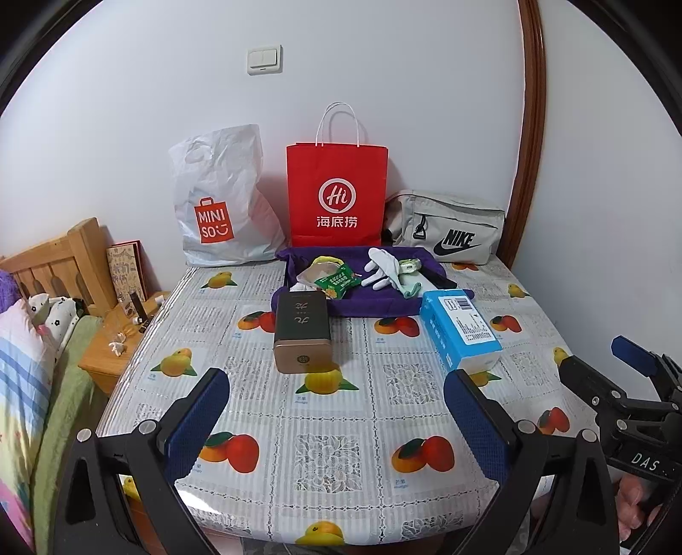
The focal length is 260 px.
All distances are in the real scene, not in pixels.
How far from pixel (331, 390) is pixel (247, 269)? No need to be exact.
About 373 mm
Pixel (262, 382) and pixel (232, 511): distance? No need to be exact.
About 195 mm
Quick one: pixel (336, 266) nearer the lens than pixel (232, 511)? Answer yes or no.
No
